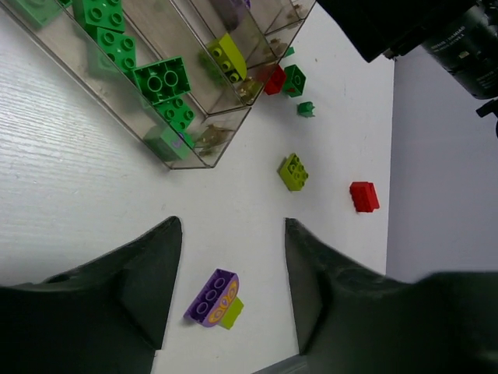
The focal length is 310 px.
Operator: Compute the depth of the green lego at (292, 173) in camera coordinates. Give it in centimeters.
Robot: The depth of the green lego at (292, 173) is 43.4 cm.
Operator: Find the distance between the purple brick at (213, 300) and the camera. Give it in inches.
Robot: Along the camera's viewing axis, the purple brick at (213, 300) is 12.7 in out.
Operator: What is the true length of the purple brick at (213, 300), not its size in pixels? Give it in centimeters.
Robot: Judging from the image, the purple brick at (213, 300) is about 6.2 cm long.
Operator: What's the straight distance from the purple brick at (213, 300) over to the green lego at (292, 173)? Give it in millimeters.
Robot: A straight line from the purple brick at (213, 300) to the green lego at (292, 173) would be 206 mm long.
